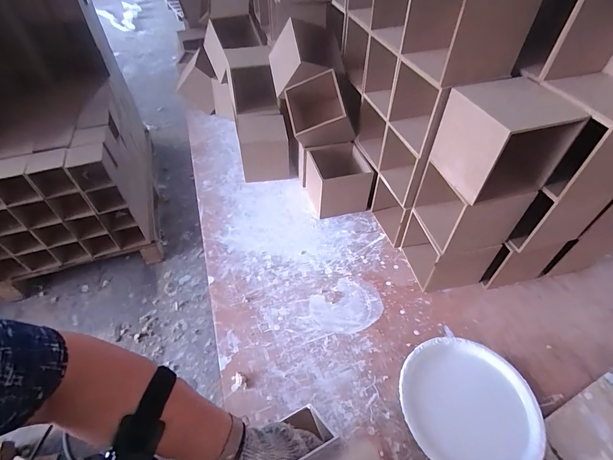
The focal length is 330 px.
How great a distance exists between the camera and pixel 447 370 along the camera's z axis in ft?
1.46

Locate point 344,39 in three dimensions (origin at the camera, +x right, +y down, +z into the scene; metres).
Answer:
(0.079, -0.401, 0.690)

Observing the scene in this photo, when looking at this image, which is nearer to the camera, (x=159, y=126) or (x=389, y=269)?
(x=389, y=269)

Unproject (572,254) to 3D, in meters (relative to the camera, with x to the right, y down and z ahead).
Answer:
(0.463, 0.043, 0.572)

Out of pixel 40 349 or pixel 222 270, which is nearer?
pixel 40 349

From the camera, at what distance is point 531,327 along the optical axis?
54.8 centimetres

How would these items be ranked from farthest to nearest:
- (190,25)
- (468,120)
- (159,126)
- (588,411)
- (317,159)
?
(159,126), (190,25), (317,159), (588,411), (468,120)

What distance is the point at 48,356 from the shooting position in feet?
0.86

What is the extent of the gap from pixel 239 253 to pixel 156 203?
1.36m

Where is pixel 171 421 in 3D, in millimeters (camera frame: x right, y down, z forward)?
(-122, 173, 297)

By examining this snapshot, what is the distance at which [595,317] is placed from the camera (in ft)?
1.82

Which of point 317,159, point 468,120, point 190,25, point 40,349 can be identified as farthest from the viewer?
point 190,25

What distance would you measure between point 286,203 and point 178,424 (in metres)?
0.51

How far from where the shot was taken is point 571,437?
0.44 metres

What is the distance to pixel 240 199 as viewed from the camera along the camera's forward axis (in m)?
0.77

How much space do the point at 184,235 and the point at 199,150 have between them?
76.2 centimetres

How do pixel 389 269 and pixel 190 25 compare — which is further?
pixel 190 25

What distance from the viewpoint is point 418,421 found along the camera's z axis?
0.41 m

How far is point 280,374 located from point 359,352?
0.13m

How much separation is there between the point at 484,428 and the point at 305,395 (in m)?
0.23

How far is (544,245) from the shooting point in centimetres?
52.9

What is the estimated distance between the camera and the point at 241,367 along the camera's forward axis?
0.50 meters

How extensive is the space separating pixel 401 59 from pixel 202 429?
535 mm
